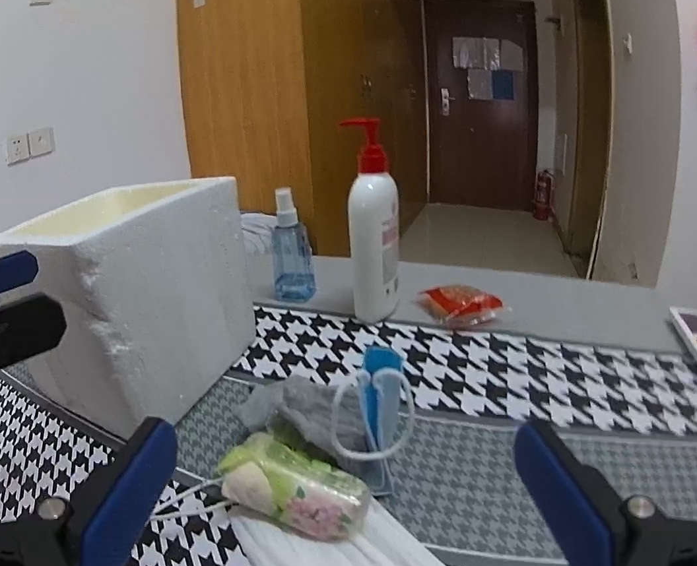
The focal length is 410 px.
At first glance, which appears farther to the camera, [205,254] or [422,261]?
[422,261]

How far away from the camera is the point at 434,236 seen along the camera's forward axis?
9.743 ft

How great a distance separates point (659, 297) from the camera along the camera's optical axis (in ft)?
1.38

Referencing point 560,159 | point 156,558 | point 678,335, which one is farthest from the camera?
point 560,159

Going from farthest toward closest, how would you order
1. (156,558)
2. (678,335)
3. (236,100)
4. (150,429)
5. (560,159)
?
(560,159) → (236,100) → (678,335) → (156,558) → (150,429)

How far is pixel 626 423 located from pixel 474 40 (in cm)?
379.8

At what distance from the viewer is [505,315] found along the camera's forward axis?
406 millimetres

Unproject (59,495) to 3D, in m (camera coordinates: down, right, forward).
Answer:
(0.149, -0.208, 0.204)

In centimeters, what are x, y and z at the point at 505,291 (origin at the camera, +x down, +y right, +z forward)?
(0.8, 18.8, 45.7)

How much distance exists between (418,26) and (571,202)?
2054 mm

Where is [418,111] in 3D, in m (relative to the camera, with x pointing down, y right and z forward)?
(-1.514, 0.615, 3.295)

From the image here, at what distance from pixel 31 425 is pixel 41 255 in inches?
7.32

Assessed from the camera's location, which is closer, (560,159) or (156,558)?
(156,558)

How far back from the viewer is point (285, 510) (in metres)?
0.19

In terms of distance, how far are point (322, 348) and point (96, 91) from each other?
1.34m

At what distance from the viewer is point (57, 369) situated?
255mm

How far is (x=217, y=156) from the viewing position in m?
1.57

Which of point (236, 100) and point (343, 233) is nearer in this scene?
point (236, 100)

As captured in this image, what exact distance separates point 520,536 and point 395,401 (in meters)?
0.11

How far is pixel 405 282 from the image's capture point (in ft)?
1.61

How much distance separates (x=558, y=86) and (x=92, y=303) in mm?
3782

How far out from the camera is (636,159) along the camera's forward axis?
126.3 centimetres

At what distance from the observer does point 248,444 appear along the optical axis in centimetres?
21.1
